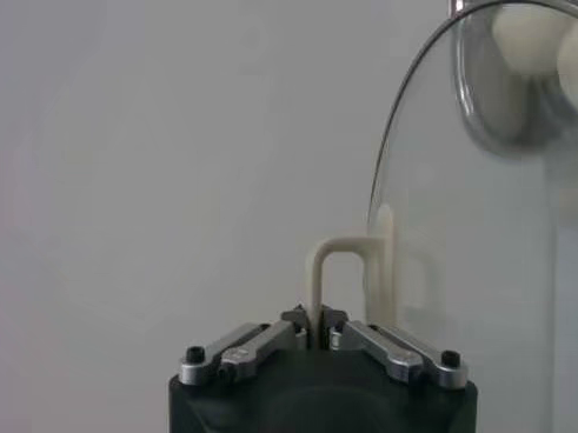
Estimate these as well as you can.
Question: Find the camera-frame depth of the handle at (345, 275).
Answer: 523 millimetres

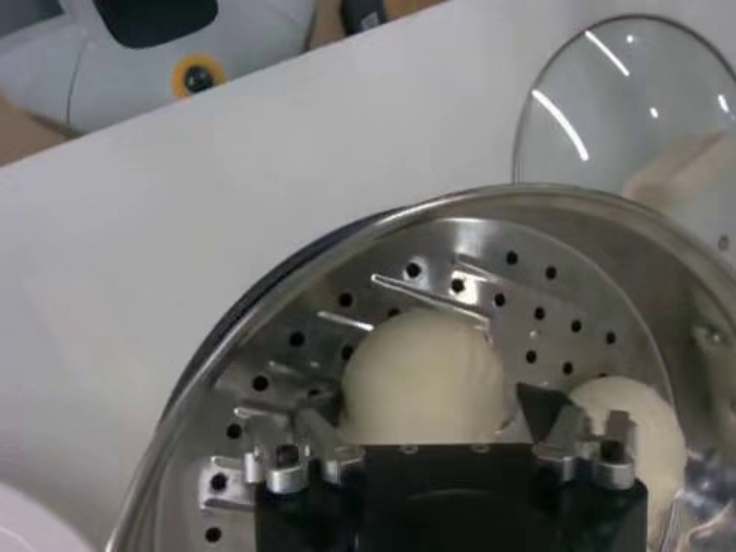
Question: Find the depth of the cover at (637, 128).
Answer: 440 millimetres

